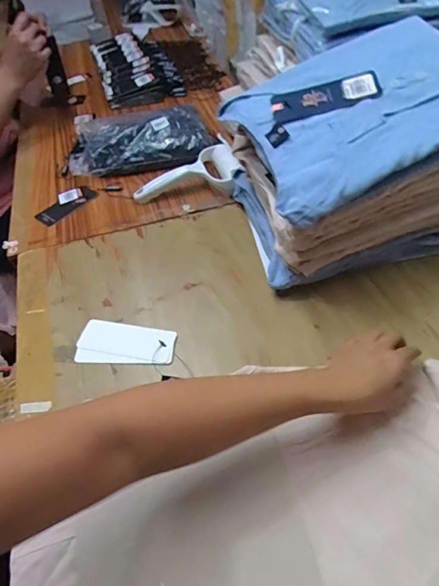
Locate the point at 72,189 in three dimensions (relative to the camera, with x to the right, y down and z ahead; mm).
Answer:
(-265, -188, 771)

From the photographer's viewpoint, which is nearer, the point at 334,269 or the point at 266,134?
the point at 266,134

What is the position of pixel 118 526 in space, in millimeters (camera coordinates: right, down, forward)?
(-93, 214, 391)

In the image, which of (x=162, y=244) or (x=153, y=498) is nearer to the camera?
(x=153, y=498)

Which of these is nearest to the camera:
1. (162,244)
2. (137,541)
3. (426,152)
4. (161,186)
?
(137,541)

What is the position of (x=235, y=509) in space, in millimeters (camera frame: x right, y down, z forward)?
(15, 201, 395)

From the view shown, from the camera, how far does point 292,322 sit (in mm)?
539

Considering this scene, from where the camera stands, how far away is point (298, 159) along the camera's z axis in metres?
0.461

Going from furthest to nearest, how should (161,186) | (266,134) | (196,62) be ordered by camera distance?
(196,62) > (161,186) > (266,134)

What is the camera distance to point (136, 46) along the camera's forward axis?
1126 millimetres

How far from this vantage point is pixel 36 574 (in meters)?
0.371

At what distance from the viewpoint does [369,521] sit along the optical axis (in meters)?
0.384

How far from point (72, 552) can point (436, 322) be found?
0.469 m

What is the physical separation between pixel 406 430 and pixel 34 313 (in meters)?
0.471

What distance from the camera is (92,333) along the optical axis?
538 mm

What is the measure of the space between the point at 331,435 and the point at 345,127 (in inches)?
12.89

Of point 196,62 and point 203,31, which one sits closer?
point 196,62

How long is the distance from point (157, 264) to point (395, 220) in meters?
0.320

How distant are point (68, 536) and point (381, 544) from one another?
27.9 cm

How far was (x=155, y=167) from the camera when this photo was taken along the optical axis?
78.3cm

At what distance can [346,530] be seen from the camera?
380 millimetres

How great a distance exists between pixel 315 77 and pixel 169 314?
1.112ft

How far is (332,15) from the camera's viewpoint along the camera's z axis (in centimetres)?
54.8
